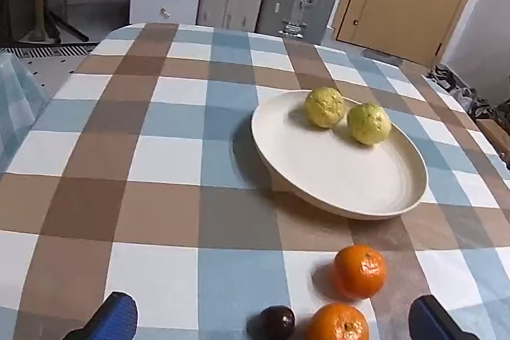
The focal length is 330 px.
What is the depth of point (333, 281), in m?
0.248
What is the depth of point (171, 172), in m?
0.286
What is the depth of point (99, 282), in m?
0.202
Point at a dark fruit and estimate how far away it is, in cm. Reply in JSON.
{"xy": [275, 320], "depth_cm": 19.6}
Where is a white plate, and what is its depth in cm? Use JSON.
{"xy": [349, 178], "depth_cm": 33.1}
